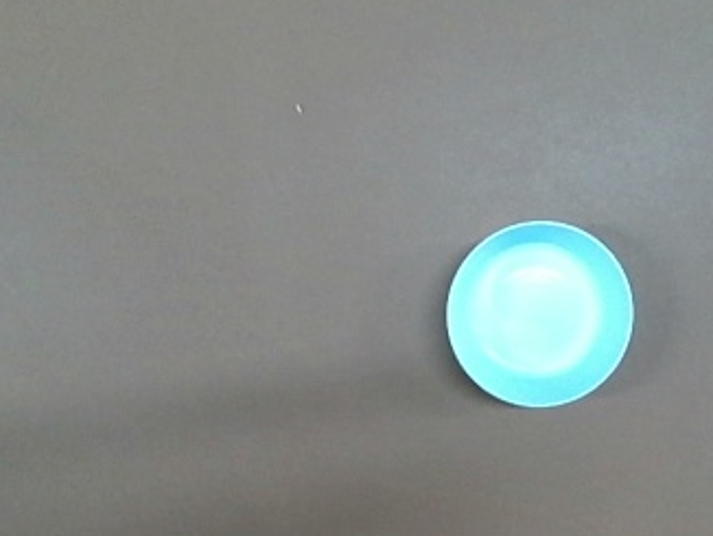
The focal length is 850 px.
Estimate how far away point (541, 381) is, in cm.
57.6
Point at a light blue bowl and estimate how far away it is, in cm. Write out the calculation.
Position in the image: (541, 309)
Edges: (447, 313), (633, 313)
Size in pixels = 633 - 447 = 186 px
Real size ≈ 12.2 cm
Depth = focal length · real size / size in pixels = 850 · 12.2 / 186 = 55.8 cm
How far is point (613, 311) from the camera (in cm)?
56.1
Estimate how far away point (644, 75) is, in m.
0.557
